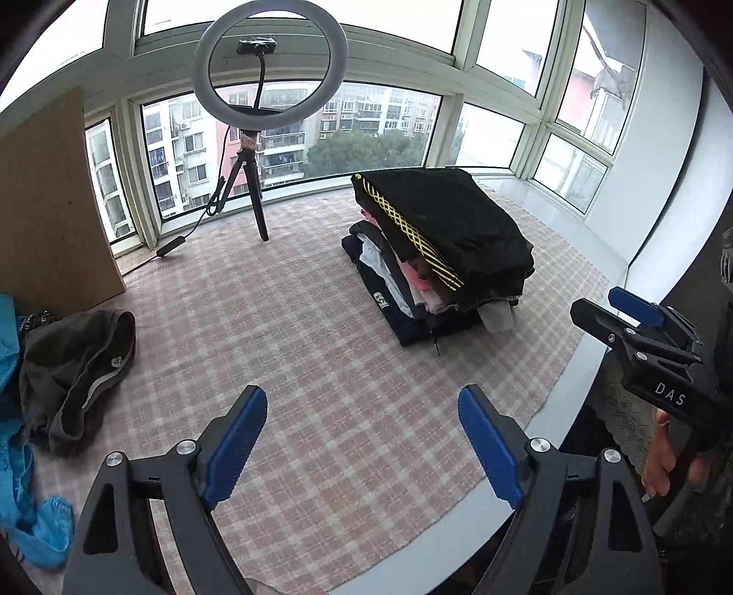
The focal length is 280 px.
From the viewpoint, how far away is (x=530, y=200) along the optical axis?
1.004 meters

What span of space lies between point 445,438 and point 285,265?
15.03 inches

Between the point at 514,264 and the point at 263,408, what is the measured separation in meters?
0.386

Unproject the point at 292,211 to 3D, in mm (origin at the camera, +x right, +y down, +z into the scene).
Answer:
(-162, -226, 613)

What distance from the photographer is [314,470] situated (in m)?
0.275

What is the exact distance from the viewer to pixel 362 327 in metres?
0.420

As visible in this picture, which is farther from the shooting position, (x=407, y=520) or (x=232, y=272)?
(x=232, y=272)

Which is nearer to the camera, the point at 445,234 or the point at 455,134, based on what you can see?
the point at 445,234

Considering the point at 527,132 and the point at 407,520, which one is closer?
the point at 407,520

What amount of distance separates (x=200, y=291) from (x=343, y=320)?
248 millimetres

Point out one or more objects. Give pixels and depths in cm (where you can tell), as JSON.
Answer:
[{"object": "wooden board", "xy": [51, 202]}, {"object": "tripod", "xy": [270, 69]}, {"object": "crumpled dark grey garment", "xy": [78, 362]}, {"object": "white ledge", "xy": [458, 531], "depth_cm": 23.9}, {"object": "checked cloth", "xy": [321, 366], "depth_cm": 36.7}]

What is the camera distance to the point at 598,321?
0.413 feet

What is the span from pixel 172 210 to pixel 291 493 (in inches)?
23.92

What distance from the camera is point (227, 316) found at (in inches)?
15.63

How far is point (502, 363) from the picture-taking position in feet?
1.349

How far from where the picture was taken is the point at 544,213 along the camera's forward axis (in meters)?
0.934

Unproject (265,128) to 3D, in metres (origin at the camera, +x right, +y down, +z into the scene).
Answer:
(-0.165, -0.307, 0.388)

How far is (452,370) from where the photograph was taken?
0.390m
